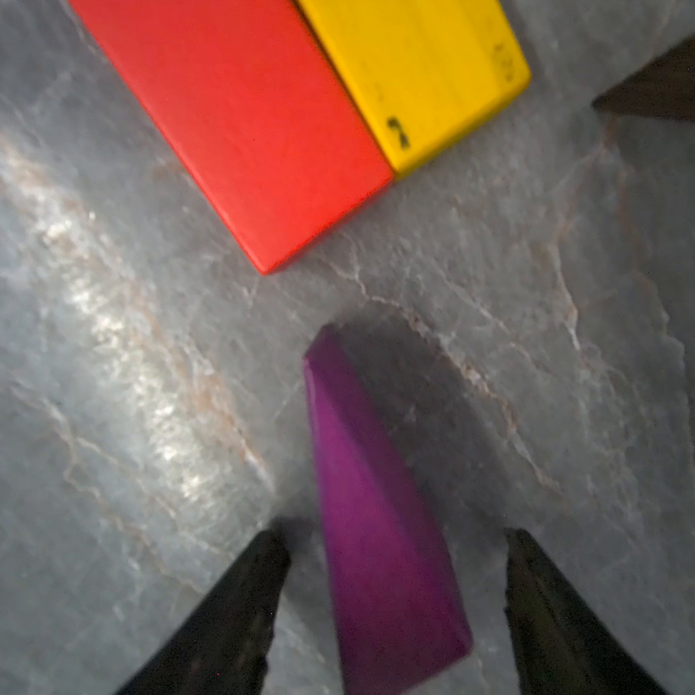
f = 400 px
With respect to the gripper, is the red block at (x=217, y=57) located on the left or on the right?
I'd say left.
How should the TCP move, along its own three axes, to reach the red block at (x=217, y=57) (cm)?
In the end effector's own frame, reaching the red block at (x=217, y=57) takes a move of 2.9 cm to the left, 9.7 cm up and 1.5 cm forward.
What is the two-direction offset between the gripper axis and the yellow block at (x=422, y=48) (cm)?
To line the gripper up with the yellow block at (x=422, y=48) in its own frame, it should move 0.6 cm to the right and 9.8 cm up.
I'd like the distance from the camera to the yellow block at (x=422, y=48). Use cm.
The camera is 6.9 cm from the yellow block at (x=422, y=48).
